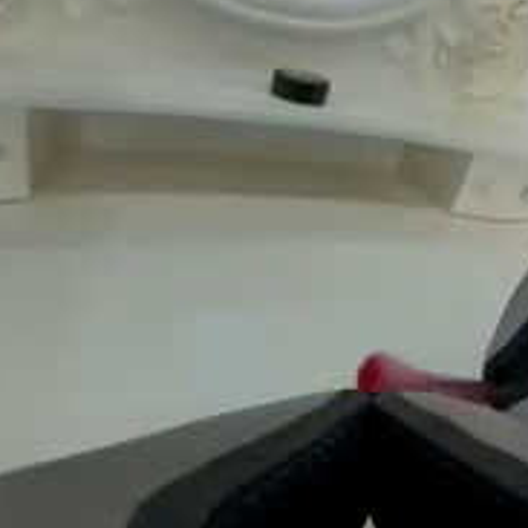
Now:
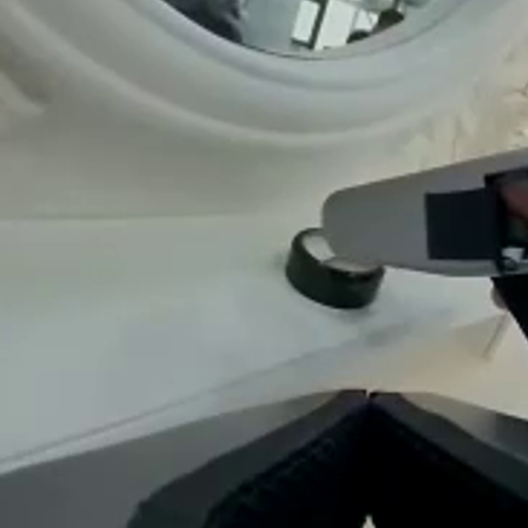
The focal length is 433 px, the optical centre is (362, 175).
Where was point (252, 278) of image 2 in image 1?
[256, 89]
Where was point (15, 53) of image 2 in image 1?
out of view
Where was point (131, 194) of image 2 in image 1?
[202, 49]
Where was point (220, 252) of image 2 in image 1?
[246, 81]
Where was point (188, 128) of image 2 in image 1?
[231, 10]
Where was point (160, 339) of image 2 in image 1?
[193, 90]
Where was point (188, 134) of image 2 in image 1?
[232, 14]
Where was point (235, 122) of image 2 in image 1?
[257, 8]
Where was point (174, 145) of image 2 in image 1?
[225, 21]
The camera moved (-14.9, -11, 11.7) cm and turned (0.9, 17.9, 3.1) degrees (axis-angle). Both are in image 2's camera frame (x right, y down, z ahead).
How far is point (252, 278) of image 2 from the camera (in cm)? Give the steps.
Match in image 1: (256, 89)
Lens distortion: small
Without the rotation = (256, 89) rotated by (-0.9, -17.9, -3.1) degrees = (90, 95)
Disparity in y = 95 - 278 = -183 px
Pixels from centre = 95 - 175 = -80 px
Depth = (focal length * move down - pixels from centre * move ahead) / disparity = (433 * (-11) - (-80) * 11.7) / (-183) = (-4763 - (-936)) / (-183) = -3827 / (-183) = 20.9 cm
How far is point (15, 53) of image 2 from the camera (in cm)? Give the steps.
Match in image 1: out of view, so can't triangulate
Depth by eye ~ 13.7 cm
